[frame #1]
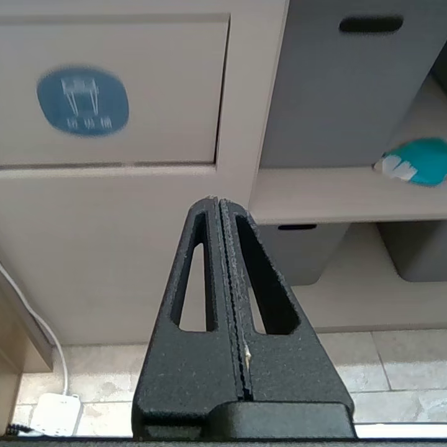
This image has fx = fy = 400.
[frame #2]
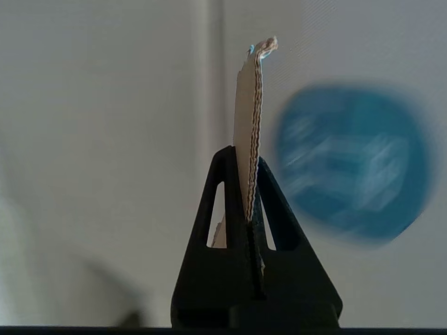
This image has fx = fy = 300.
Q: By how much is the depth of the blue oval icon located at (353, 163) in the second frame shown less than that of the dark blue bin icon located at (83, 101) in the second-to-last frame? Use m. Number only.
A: 0.282
